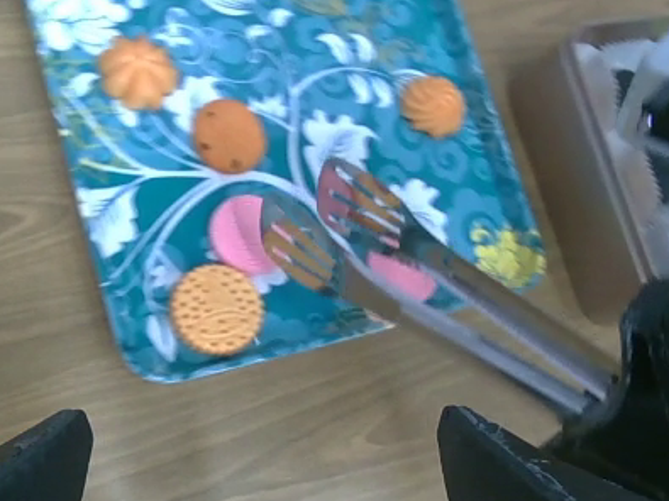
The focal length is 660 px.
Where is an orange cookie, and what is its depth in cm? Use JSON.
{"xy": [217, 307], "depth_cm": 33.9}
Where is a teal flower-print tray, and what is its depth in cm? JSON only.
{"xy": [266, 27], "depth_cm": 39.0}
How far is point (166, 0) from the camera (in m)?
0.373
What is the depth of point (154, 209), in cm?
34.9
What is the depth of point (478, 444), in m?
0.124
